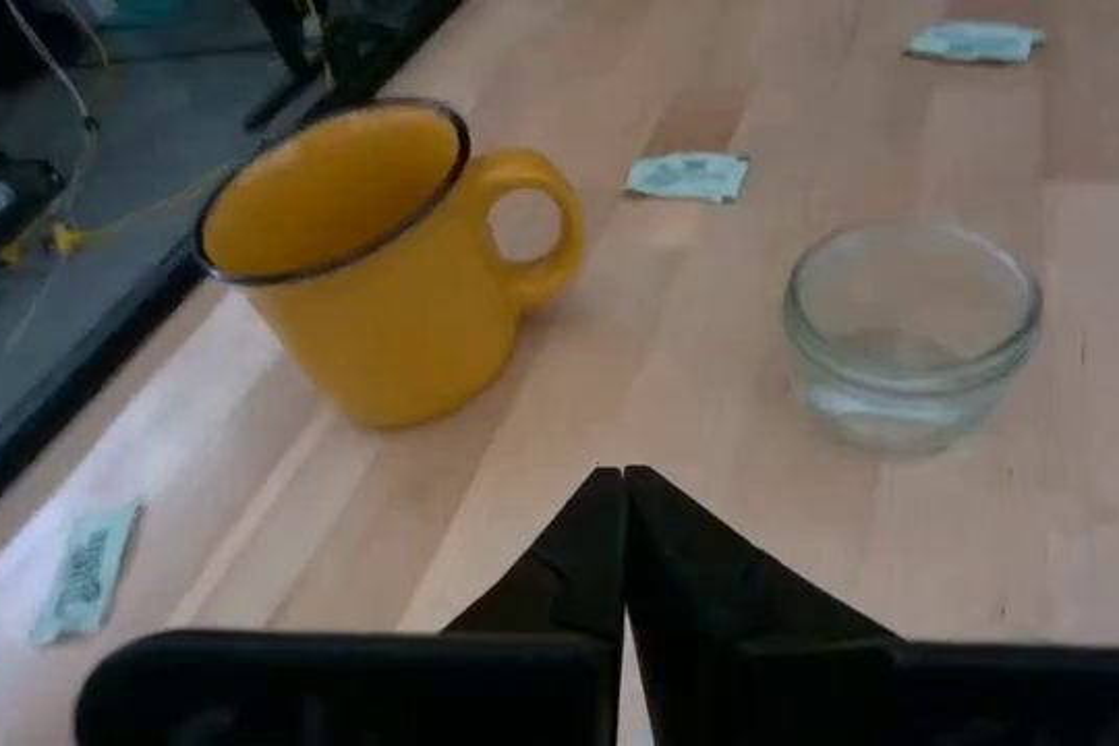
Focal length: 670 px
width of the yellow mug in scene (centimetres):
13.1
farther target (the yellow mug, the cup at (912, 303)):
yellow mug
